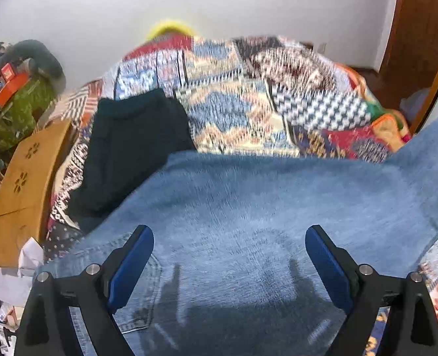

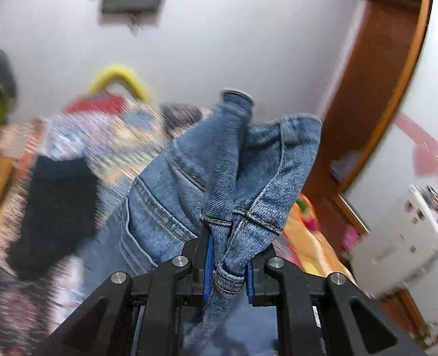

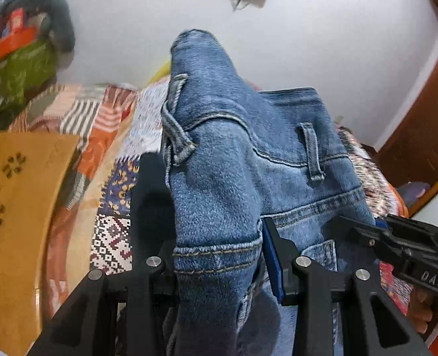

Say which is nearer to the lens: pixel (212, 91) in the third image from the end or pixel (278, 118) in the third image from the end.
Pixel (278, 118) in the third image from the end is nearer the lens.
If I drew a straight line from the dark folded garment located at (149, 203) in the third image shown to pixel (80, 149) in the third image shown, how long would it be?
About 34.9 centimetres apart.
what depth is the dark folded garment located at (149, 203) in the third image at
That's 27.4 centimetres.
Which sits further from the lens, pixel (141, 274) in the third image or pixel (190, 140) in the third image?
Pixel (190, 140) in the third image is more distant.
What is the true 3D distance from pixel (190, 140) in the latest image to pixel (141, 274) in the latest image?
Around 6.3 centimetres, point to point.
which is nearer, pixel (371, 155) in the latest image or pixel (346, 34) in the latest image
Pixel (346, 34) in the latest image, by the look of it.
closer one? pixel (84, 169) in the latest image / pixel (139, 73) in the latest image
Pixel (84, 169) in the latest image is nearer.
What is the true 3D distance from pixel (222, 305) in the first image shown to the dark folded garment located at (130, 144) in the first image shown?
About 30.1 centimetres.
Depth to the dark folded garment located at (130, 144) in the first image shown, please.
Estimated at 33.6 centimetres.
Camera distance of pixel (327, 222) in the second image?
124.1 centimetres.
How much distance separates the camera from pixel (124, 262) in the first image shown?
I'd estimate 7.7 centimetres.
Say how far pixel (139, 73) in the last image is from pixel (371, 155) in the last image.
Approximately 247.6 centimetres.
